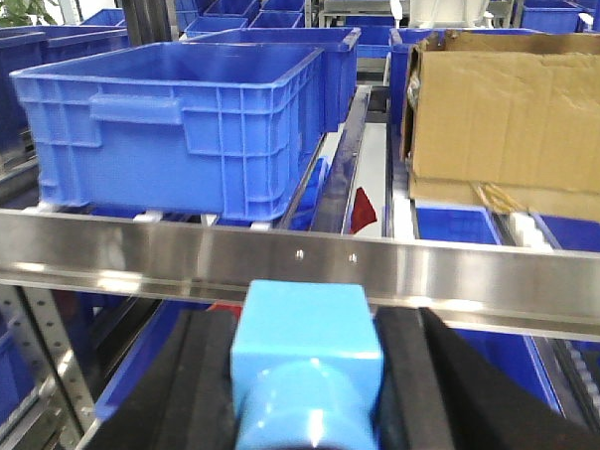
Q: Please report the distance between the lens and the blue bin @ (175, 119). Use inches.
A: About 21.7 inches
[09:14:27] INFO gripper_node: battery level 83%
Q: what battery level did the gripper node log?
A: the logged battery level was 83%.
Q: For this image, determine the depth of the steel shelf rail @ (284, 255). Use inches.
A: About 21.7 inches
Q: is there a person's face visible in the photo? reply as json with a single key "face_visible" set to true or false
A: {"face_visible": false}
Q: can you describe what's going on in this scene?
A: the view looks out over a metal rack or frame with shiny rails, holding a big blue plastic crate on the left and a cardboard box on the right. more blue crates are visible behind and below. a light blue part with black pieces on either side sticks up in the foreground at the bottom.
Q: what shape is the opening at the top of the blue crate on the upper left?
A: it's roughly rectangular.
